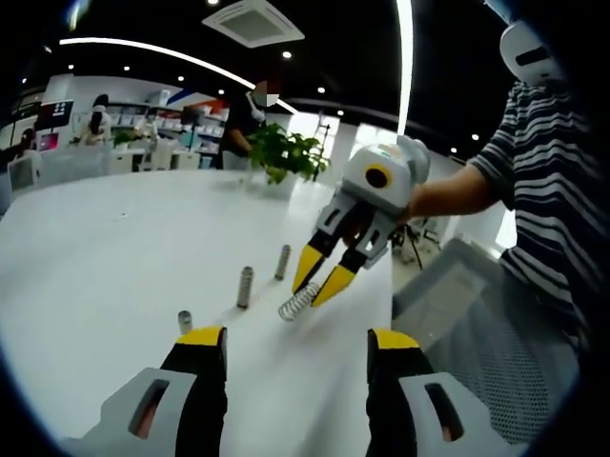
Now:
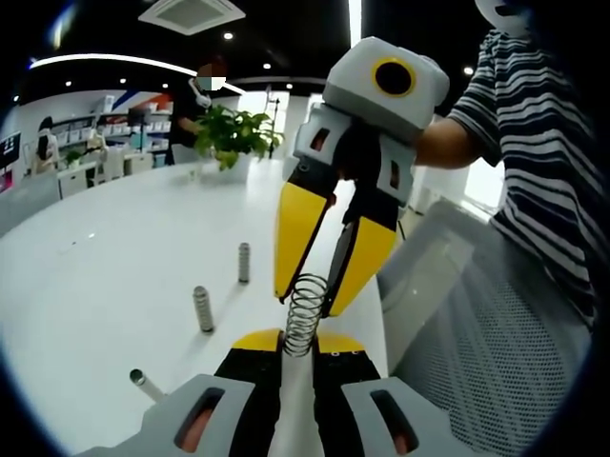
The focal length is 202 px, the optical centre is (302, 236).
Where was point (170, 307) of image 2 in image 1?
[211, 283]
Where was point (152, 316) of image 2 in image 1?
[194, 286]
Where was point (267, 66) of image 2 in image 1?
[321, 90]
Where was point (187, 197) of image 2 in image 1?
[234, 201]
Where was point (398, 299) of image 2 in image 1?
[408, 321]
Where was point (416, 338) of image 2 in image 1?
hidden
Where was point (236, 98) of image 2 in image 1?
[288, 117]
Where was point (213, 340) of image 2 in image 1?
[245, 316]
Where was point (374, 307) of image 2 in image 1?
[384, 320]
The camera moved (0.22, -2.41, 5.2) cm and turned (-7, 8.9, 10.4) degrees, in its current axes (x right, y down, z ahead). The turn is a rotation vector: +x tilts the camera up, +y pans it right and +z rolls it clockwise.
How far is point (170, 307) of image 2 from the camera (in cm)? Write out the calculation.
Same point in image 1: (211, 283)
Lens distortion: too large to triangulate
Depth ~ 19.3 cm
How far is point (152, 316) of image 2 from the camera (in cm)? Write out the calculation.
Same point in image 1: (194, 286)
Lens distortion: too large to triangulate
Depth ~ 17.3 cm
